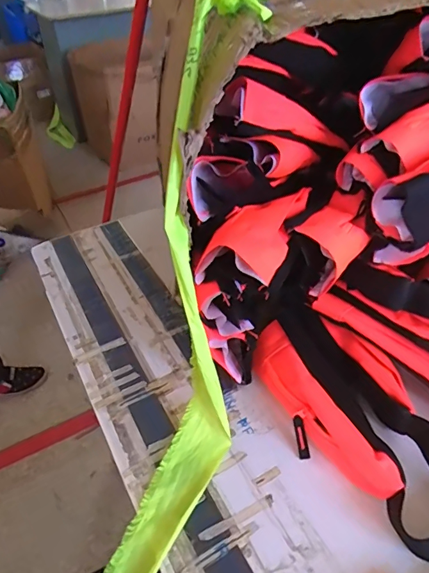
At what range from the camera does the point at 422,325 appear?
52.6 cm

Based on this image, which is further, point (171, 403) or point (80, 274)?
point (80, 274)

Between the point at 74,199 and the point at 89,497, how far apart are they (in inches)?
63.60

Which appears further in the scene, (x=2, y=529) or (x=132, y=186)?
(x=132, y=186)

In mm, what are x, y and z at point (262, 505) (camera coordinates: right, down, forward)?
(49, 224, 465)

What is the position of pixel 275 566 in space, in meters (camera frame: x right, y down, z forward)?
(0.057, 0.260, 0.425)

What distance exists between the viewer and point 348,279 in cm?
57.8

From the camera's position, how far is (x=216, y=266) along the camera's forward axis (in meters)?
0.483

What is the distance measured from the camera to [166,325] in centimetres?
65.2

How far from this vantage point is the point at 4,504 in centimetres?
117.3

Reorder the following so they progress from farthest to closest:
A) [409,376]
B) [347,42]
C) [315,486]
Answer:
[347,42]
[409,376]
[315,486]

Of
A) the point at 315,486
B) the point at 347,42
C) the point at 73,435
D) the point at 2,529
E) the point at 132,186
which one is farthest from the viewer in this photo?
the point at 132,186

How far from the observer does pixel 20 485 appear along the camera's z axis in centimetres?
120.8

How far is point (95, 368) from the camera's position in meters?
0.599

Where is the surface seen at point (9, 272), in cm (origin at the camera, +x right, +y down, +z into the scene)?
(-80.6, -5.7, 172.8)

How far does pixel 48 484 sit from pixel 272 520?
0.967 m

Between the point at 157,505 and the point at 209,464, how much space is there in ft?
0.224

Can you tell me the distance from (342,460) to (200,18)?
0.442 meters

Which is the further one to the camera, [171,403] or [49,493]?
[49,493]

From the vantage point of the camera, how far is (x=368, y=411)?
53.4 cm

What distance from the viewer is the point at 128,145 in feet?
7.554

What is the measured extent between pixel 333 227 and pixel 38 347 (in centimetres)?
131.7

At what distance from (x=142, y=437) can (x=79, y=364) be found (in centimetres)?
14.6
